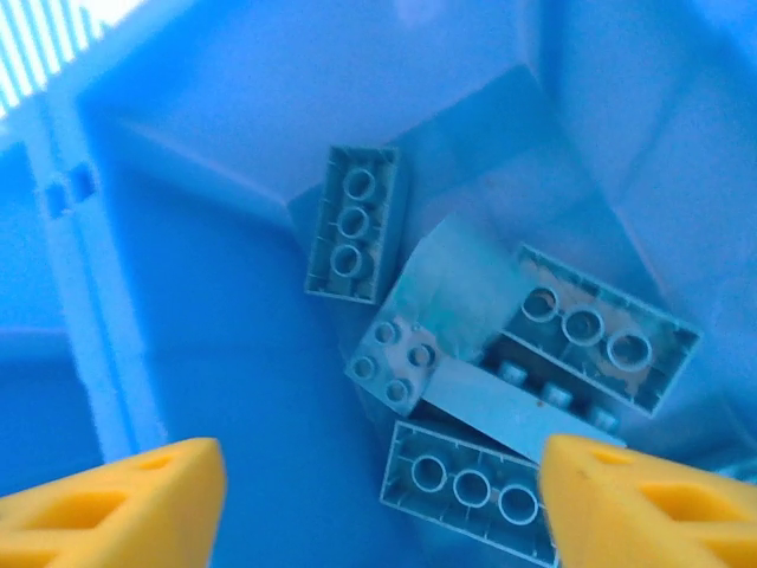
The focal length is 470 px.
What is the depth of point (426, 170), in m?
0.21
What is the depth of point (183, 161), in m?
0.16
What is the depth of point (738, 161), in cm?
9.4
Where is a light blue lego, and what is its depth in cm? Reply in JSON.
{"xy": [361, 212], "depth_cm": 19.4}
